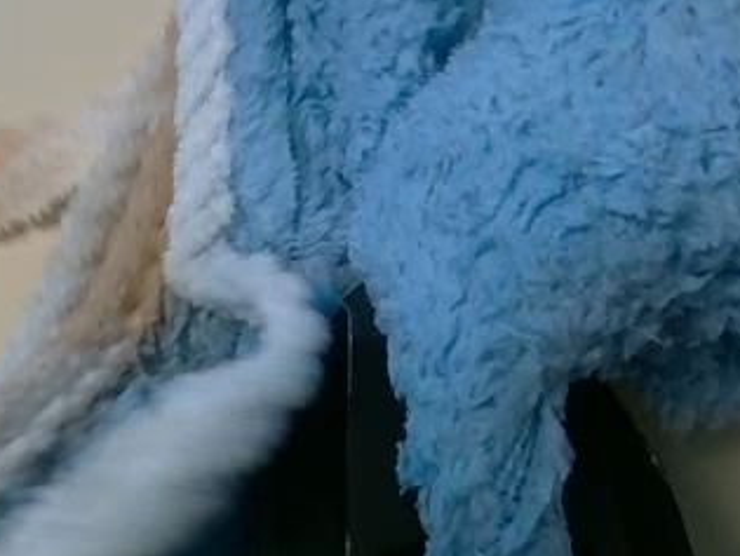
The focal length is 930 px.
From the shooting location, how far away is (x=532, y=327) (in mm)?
82

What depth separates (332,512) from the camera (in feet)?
0.28

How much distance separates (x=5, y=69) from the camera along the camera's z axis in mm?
154

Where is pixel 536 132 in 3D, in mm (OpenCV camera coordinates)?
(15, -13, 85)

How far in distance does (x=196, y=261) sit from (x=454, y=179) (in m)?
0.03

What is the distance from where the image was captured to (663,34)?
8.6 centimetres

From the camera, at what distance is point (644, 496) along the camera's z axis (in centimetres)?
8.5

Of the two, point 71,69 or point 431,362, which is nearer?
point 431,362

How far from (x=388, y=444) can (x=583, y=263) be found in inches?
0.96

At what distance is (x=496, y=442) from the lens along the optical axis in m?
0.08

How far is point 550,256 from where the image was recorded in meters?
0.08

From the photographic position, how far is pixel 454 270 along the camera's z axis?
0.277 ft

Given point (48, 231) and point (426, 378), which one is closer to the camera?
point (426, 378)

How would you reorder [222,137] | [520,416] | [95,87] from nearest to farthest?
1. [520,416]
2. [222,137]
3. [95,87]

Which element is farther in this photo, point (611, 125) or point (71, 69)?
point (71, 69)

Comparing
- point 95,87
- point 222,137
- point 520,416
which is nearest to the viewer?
point 520,416

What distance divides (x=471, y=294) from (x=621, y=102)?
2.2 centimetres

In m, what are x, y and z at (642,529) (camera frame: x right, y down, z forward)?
(0.024, 0.022, 0.082)

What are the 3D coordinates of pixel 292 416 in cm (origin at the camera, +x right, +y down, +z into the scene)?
(-0.8, 1.4, 9.4)

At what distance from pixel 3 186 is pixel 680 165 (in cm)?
10.7

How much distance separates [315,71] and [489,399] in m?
0.05

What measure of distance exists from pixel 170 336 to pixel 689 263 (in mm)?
56

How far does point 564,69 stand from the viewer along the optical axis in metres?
0.09
